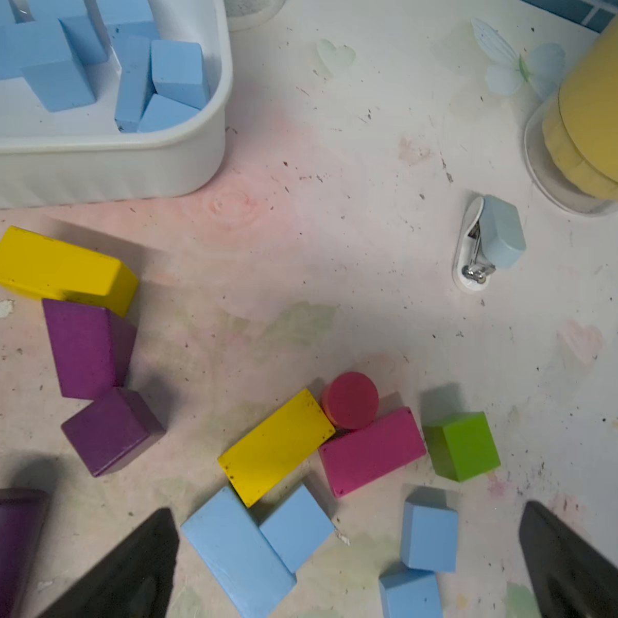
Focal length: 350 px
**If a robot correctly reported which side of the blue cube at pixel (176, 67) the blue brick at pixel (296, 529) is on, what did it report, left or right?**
right

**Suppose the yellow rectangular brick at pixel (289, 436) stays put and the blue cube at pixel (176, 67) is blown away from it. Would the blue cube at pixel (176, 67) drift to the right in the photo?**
no

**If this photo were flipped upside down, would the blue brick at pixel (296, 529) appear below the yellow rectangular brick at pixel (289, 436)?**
no

